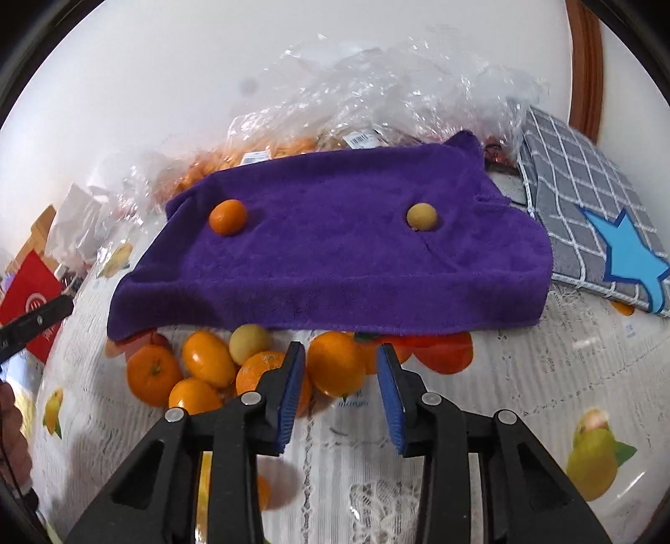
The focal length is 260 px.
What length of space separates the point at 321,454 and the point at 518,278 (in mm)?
151

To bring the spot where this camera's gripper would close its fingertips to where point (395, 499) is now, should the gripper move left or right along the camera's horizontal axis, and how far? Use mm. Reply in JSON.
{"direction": "right", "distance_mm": 26}

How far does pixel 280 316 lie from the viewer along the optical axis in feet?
0.527

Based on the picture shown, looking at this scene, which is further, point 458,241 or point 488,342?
point 458,241

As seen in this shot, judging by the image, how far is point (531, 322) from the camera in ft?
0.442

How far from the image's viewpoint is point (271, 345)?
14.9 cm

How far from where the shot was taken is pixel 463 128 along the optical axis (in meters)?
0.258

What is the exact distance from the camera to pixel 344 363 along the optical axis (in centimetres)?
11.1

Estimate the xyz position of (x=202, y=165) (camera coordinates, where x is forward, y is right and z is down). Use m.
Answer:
(0.367, -0.241, -0.207)

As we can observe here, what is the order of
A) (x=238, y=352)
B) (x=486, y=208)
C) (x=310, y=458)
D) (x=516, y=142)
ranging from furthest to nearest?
(x=516, y=142) → (x=486, y=208) → (x=238, y=352) → (x=310, y=458)

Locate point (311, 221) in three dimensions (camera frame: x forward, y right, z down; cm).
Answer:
(24.4, -2.8, -6.0)

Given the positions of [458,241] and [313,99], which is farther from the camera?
[313,99]

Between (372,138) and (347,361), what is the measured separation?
0.297 metres

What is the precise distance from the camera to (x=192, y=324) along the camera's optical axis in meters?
0.182

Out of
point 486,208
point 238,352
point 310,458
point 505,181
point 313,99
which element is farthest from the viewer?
point 313,99

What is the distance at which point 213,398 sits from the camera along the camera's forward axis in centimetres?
12.6

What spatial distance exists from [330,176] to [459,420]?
11.40 inches

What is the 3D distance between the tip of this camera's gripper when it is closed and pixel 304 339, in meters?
0.043

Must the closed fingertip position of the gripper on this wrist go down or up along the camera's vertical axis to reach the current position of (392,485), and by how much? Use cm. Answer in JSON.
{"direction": "down", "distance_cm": 6.7}

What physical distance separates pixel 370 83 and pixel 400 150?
0.139 metres

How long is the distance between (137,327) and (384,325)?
8.56 inches

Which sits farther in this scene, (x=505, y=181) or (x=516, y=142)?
(x=505, y=181)

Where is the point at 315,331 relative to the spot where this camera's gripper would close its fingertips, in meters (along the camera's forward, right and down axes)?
(0.037, -0.018, -0.006)

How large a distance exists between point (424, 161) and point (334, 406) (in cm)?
27.1

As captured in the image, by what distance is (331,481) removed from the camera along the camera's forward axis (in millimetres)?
106

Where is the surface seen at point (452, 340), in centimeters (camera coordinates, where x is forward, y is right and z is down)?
(14.7, 7.0, 3.5)

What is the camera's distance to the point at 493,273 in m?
0.132
